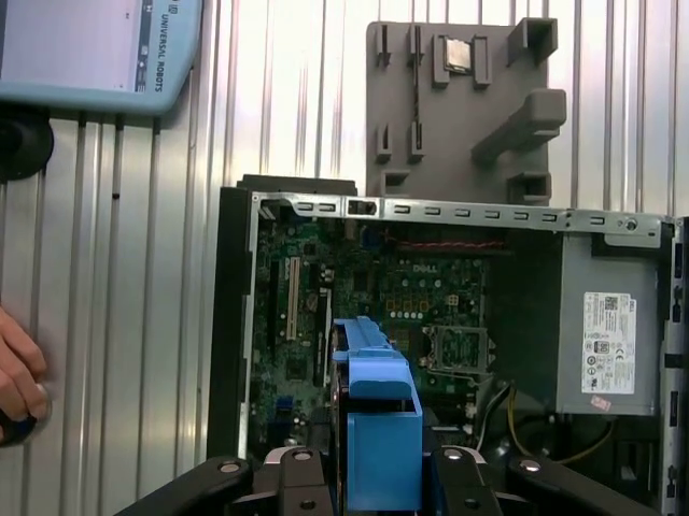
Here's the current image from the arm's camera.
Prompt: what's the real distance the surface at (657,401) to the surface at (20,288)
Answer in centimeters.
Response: 61.0

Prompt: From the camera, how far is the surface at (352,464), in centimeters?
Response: 11.8

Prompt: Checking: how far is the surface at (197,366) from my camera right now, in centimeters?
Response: 46.7

